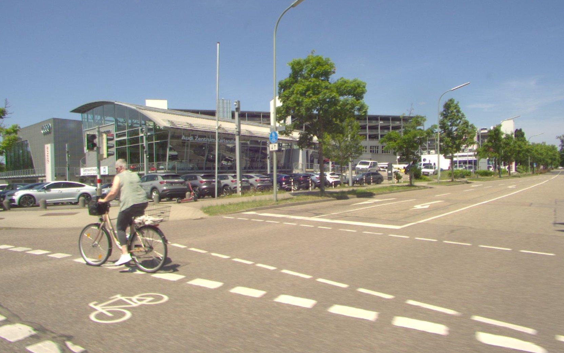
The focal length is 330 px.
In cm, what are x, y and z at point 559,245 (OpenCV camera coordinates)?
(592, 140, 721)

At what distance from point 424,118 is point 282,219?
21.8 meters

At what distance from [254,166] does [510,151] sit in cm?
4438

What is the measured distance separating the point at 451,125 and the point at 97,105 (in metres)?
45.5

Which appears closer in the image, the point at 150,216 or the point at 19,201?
the point at 150,216

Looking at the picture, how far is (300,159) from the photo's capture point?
53849 millimetres

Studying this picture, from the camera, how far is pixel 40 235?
8892 millimetres

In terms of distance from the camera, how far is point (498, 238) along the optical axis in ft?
25.8

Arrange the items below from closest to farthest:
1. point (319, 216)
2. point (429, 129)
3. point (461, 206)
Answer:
point (319, 216) < point (461, 206) < point (429, 129)

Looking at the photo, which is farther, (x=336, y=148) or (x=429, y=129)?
(x=336, y=148)

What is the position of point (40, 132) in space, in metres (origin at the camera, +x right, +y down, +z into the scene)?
(-44.09, -7.81, 60.28)

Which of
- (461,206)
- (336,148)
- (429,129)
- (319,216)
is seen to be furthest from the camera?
(336,148)

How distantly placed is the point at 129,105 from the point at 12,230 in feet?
106

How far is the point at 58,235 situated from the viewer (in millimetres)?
8922

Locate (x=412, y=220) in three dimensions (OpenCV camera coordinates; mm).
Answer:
(4289, 1383, 11069)

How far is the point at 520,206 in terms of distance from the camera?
15.0 m

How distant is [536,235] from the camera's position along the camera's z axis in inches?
326

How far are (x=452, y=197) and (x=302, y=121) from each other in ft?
33.1

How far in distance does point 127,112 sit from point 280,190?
2801cm

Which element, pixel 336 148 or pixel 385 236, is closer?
pixel 385 236

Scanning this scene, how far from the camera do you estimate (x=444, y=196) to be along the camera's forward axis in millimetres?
20527

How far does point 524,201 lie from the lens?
17.1 m

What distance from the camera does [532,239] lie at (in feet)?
25.4
